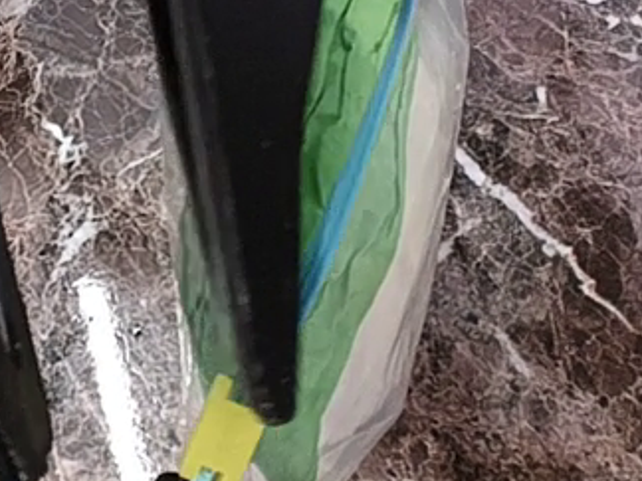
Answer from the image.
3D distance between the spot at pixel (623, 254) and the spot at pixel (177, 394): 14.7 cm
3D distance between the spot at pixel (478, 226) and the spot at pixel (575, 464): 8.0 cm
3D distance between the spot at pixel (537, 44) and the spot at pixel (28, 400): 22.4 cm
nearer item, the spot at pixel (28, 400) vs the spot at pixel (444, 341): The spot at pixel (28, 400)
the spot at pixel (177, 394) distance from viewpoint: 20.8 cm
depth at the spot at pixel (575, 464): 18.2 cm
